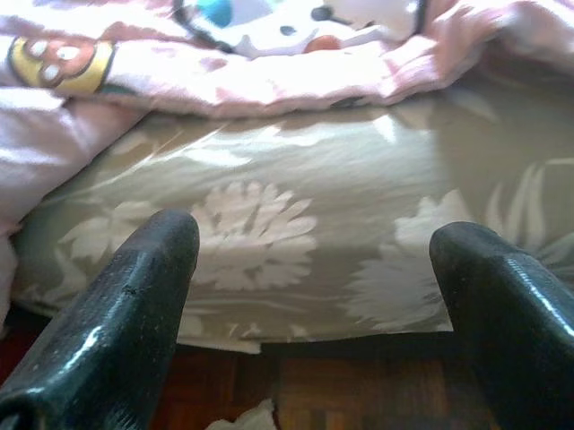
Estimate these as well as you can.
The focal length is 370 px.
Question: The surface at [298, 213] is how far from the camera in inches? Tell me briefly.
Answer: The surface at [298, 213] sits about 9.3 inches away.

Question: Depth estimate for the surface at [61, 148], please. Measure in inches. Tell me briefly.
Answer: 9.4 inches, roughly.

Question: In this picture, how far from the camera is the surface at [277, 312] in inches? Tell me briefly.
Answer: It's about 12.4 inches away.

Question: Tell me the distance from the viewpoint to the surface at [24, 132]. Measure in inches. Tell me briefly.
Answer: 9.1 inches, roughly.

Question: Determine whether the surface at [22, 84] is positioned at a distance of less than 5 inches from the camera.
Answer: no

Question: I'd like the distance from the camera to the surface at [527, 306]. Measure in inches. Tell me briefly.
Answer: Estimated at 2.5 inches.

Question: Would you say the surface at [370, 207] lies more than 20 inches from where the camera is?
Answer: no

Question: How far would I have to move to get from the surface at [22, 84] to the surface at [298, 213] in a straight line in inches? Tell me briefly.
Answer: Roughly 8.0 inches.

